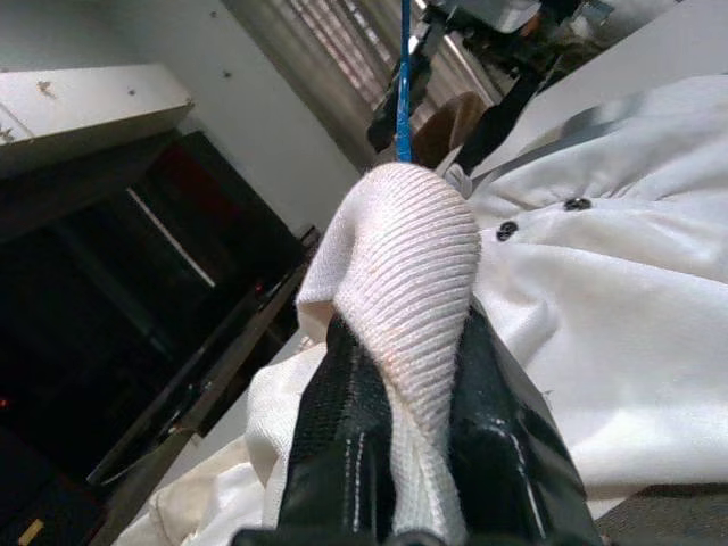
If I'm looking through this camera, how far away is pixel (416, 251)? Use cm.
6.5

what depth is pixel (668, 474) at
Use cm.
12.1

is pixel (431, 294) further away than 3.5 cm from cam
yes

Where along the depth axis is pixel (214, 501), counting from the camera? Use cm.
32.4

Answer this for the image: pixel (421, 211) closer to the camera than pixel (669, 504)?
yes

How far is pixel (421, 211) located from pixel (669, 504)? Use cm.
11.3

